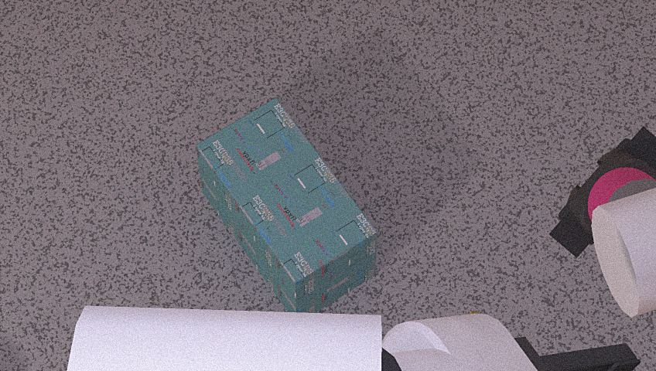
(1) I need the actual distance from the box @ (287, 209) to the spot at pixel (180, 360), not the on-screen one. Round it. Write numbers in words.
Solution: Fifty-nine centimetres.
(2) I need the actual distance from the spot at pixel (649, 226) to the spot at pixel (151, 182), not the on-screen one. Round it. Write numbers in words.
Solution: Fifty-one centimetres.
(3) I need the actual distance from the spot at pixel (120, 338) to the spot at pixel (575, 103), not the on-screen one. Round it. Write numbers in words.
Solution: Seventy-six centimetres.
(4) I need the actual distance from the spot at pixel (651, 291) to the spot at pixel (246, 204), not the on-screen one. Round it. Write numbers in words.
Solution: Thirty-nine centimetres.
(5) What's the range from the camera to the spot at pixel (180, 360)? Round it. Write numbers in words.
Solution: Seventy-one centimetres.
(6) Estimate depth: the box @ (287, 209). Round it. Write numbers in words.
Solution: One hundred twenty-nine centimetres.
